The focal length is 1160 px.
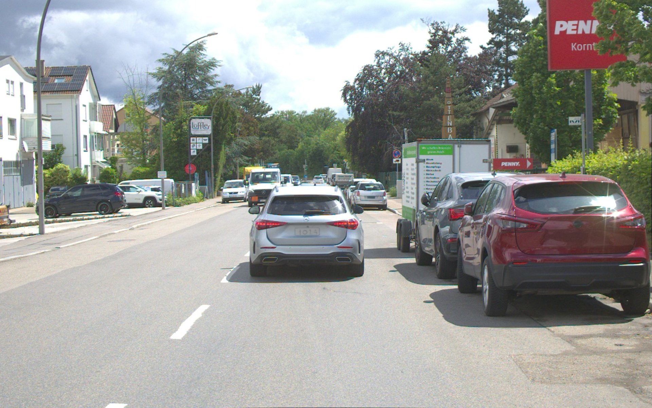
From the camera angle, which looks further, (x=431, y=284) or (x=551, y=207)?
(x=431, y=284)

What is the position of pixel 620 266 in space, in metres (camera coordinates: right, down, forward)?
(3.17, 0.70, 12.42)

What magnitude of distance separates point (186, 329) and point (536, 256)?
381 cm

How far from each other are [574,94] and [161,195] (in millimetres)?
37451

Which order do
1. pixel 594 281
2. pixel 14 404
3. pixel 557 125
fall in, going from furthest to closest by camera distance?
pixel 557 125, pixel 594 281, pixel 14 404

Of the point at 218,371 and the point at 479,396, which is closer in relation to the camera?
the point at 479,396

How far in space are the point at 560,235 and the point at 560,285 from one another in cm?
53

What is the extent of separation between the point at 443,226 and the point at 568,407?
1040 centimetres

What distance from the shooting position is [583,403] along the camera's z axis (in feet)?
27.1

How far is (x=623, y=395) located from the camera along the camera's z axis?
854cm

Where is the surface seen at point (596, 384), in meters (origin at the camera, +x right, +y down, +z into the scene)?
(2.11, 1.42, 9.00)

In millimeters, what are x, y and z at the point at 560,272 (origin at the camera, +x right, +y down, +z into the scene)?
(2518, 762, 12359)

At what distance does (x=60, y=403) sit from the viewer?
26.9 ft

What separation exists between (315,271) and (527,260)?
20.4ft

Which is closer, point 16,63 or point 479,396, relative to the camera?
point 479,396

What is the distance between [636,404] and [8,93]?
235 feet

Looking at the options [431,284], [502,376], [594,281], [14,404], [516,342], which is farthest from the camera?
[431,284]

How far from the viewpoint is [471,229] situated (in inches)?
607

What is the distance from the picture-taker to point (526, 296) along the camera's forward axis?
42.2 feet

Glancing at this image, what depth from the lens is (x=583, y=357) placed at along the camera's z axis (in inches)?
409

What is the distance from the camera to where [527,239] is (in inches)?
491

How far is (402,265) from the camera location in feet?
69.7

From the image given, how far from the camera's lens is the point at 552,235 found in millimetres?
12392
